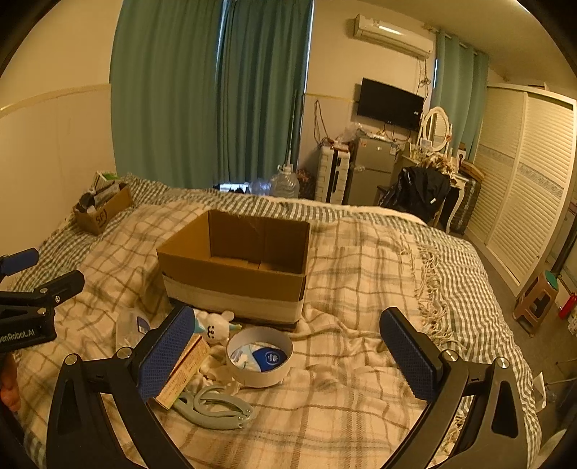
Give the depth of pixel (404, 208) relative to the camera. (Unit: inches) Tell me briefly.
Pixel (404, 208) is at a depth of 55.7 in.

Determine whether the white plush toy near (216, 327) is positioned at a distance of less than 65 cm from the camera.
yes

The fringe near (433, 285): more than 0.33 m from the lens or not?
yes

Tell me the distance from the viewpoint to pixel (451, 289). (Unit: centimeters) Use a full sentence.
From the viewpoint of this photo, pixel (451, 289) is 42.7 cm away.

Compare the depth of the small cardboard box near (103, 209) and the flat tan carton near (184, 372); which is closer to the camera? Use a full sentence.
Of the small cardboard box near (103, 209) and the flat tan carton near (184, 372), the one in front from the camera's view is the flat tan carton.

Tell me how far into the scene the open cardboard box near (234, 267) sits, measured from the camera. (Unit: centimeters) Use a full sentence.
In this image, the depth of the open cardboard box near (234, 267) is roughly 27.9 cm.

